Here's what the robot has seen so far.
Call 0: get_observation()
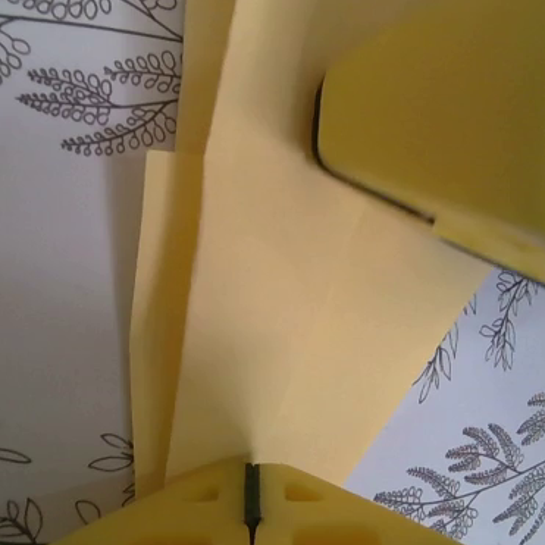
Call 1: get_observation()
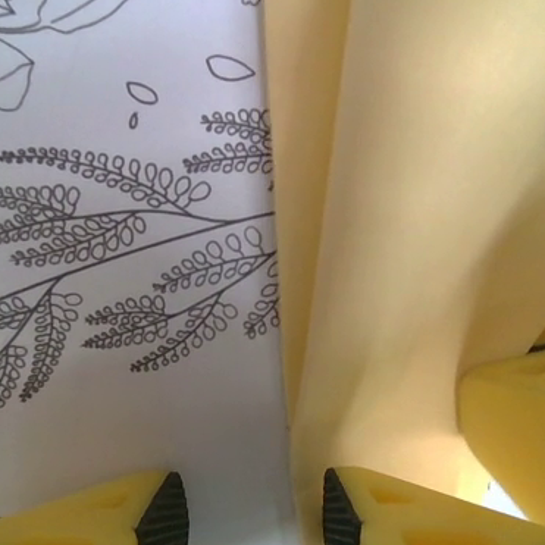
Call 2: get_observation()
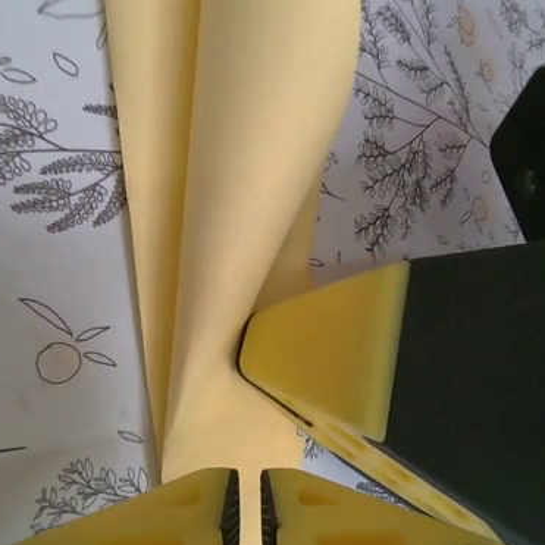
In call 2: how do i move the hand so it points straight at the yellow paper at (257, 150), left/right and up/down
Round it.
Needs 0 cm to the right and 4 cm up to point at the yellow paper at (257, 150).

